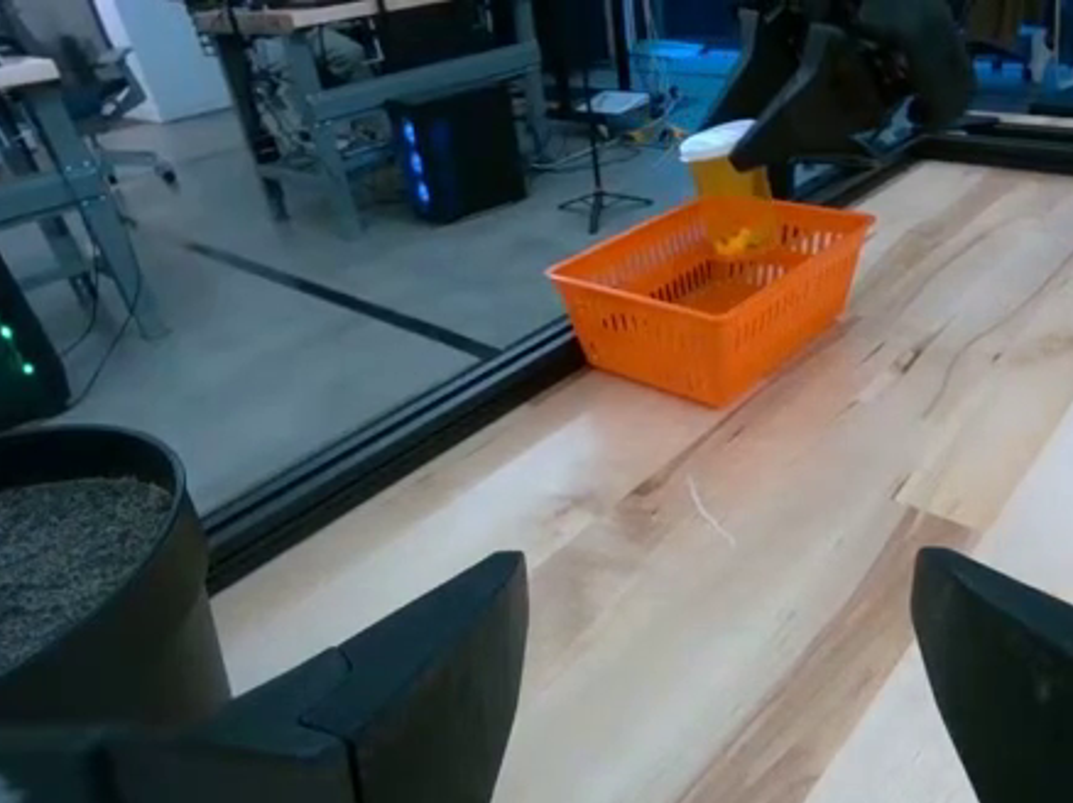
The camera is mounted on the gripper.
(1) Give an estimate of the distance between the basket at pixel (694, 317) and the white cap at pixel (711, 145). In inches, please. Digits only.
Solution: 5
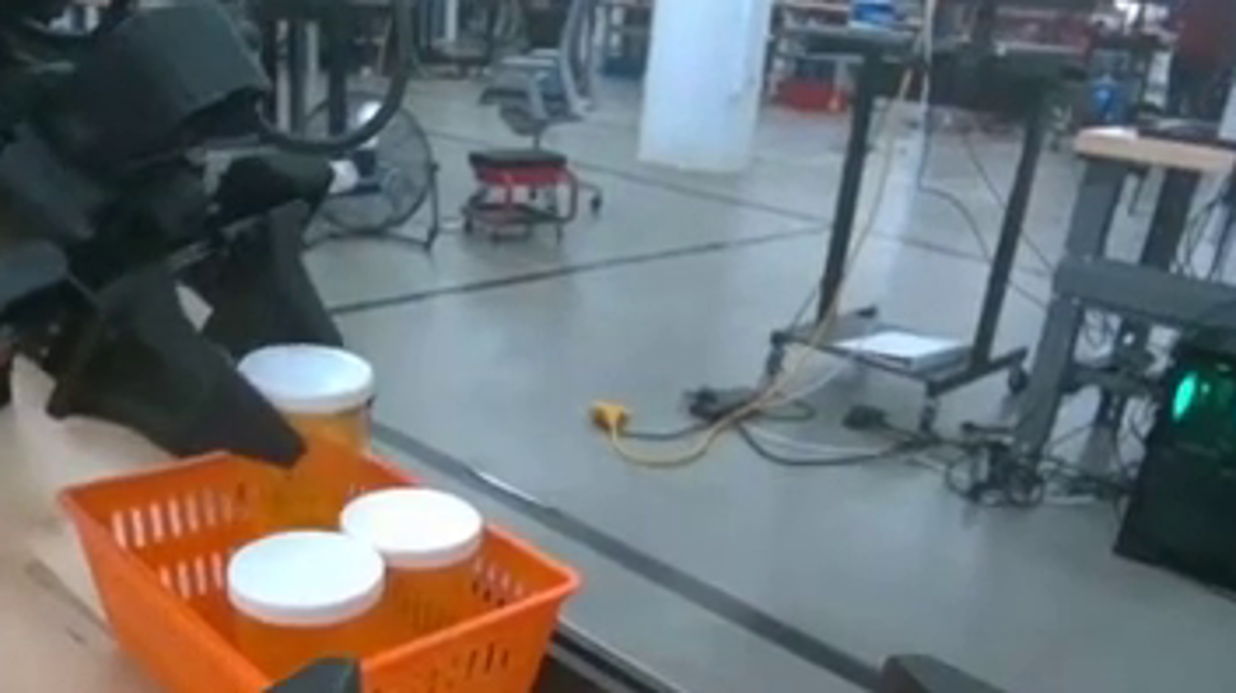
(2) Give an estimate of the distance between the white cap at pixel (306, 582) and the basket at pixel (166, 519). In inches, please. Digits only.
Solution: 4
